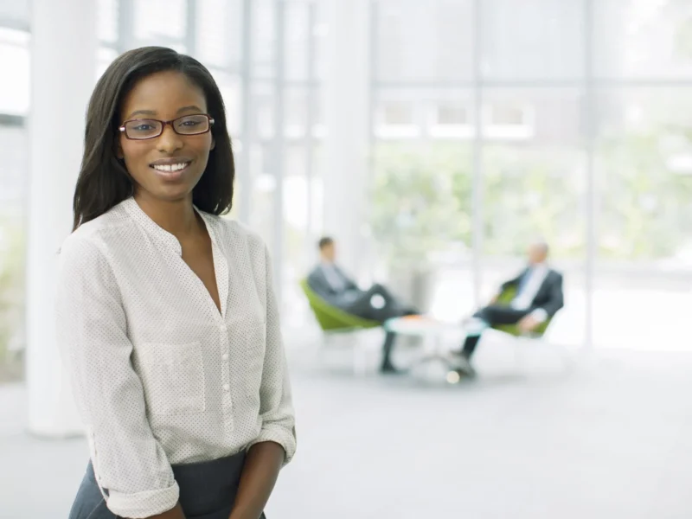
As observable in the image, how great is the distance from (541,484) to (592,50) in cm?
755

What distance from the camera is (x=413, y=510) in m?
4.79

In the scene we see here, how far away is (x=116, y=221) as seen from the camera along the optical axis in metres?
1.43

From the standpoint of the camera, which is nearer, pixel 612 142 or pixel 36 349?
pixel 36 349

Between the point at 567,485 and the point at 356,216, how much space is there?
24.2 ft

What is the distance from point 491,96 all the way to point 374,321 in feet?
14.1

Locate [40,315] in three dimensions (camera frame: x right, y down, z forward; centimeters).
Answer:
(-207, 38, 618)

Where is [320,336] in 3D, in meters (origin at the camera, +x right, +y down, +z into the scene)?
(-0.31, 0.94, 11.15)

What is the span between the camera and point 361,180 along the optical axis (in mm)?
12398

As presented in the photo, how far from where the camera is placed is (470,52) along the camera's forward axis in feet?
39.3

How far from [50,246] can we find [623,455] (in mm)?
4053

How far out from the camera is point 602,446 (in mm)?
6246

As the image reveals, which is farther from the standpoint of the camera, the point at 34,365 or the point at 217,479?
the point at 34,365

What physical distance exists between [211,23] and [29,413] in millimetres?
5514

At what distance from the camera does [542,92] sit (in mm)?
11742

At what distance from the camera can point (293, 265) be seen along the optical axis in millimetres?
12297

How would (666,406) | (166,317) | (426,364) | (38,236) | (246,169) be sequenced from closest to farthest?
(166,317) < (38,236) < (666,406) < (426,364) < (246,169)

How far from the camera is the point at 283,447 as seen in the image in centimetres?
156

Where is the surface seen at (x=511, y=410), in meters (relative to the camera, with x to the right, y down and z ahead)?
(1.35, 1.23, 7.46)

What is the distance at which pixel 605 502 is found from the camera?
495 centimetres

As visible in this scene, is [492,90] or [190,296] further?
[492,90]

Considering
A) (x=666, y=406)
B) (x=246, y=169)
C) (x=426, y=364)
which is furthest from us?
(x=246, y=169)

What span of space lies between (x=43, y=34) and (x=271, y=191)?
5.92m
